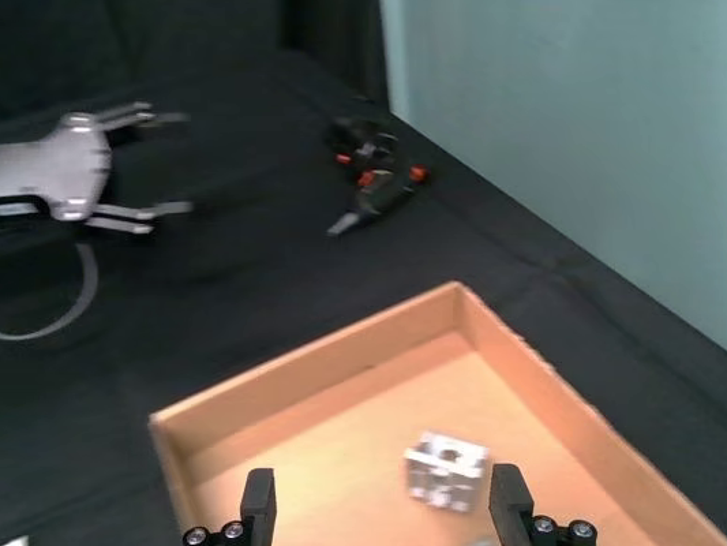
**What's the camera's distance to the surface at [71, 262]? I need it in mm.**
I'd estimate 447 millimetres.

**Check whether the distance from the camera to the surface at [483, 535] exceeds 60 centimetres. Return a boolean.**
False

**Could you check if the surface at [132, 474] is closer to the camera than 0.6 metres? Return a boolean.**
True

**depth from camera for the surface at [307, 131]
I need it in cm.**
It's about 59.3 centimetres away.

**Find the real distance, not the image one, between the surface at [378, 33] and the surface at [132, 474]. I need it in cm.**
The distance is about 88.5 centimetres.

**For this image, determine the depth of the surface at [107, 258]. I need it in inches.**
Looks like 17.7 inches.

